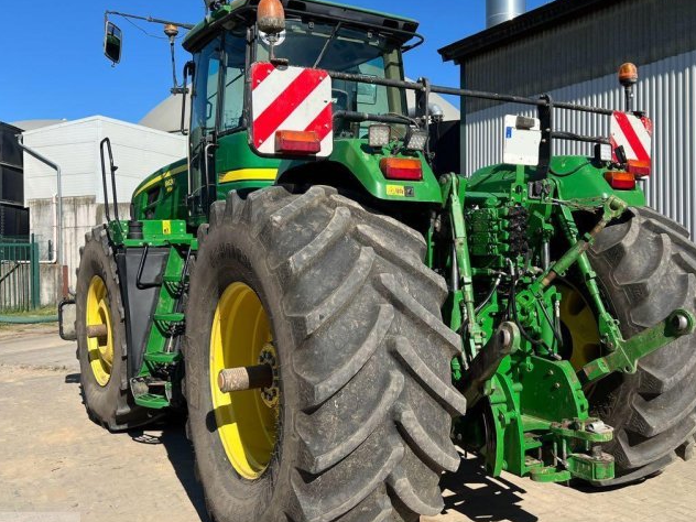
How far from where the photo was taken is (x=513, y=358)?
3.34 m

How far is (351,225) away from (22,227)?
26069mm

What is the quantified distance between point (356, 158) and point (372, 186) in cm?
20

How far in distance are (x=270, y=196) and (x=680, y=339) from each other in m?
2.08

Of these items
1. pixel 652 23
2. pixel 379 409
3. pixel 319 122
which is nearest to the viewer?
pixel 379 409

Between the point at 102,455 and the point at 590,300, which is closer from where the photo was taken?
the point at 590,300

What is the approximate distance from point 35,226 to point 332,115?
22.3 metres

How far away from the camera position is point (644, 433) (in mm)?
3261

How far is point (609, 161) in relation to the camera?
4.04 metres

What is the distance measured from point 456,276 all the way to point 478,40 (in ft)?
31.8

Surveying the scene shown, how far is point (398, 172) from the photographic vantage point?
301 centimetres

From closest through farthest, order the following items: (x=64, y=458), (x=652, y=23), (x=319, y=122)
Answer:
(x=319, y=122), (x=64, y=458), (x=652, y=23)

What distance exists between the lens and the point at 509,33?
11378 mm

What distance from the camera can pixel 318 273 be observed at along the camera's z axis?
2.69 metres

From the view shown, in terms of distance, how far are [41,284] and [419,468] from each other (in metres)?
21.1

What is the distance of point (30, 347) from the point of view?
12.3 metres

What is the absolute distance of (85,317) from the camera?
6.44 m

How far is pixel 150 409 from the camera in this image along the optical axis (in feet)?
17.8

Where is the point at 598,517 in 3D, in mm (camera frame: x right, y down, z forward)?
(1253, 1281, 3509)

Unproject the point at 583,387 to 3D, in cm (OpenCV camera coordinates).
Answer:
(114, 61, 342)

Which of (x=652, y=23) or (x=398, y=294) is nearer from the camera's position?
(x=398, y=294)

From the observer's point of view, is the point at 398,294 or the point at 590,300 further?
the point at 590,300

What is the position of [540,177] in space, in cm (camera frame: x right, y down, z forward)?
(95, -41, 350)
